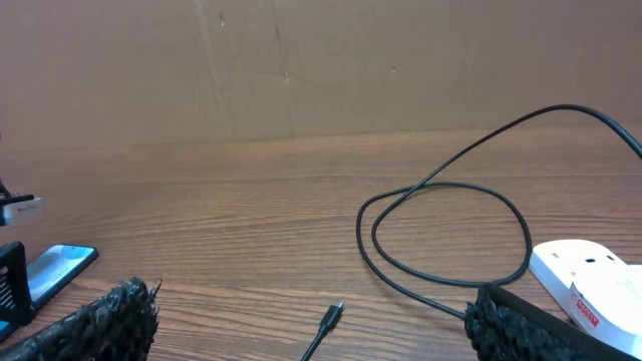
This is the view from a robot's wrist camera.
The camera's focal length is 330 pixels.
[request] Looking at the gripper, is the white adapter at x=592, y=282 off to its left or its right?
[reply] right
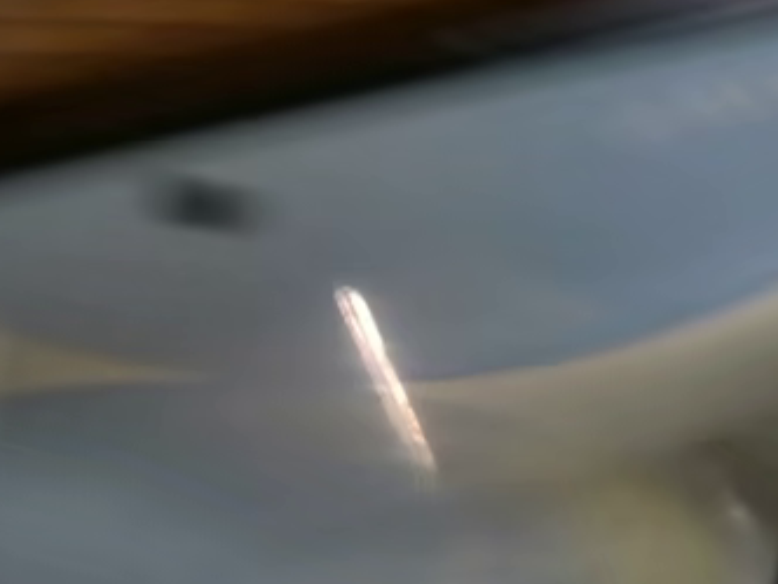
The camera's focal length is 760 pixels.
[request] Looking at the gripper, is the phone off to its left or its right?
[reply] left
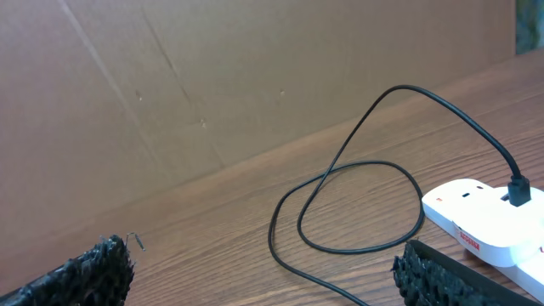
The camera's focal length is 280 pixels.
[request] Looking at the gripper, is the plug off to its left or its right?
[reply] right
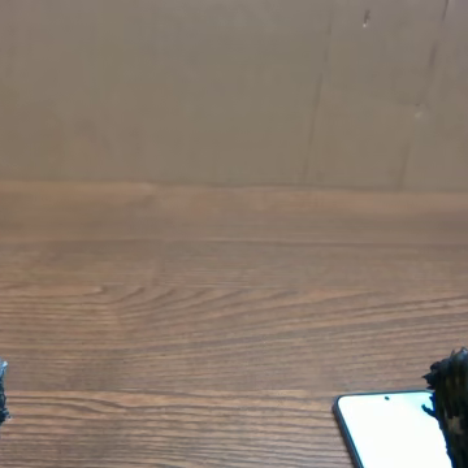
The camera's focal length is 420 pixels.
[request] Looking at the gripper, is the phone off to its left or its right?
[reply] right
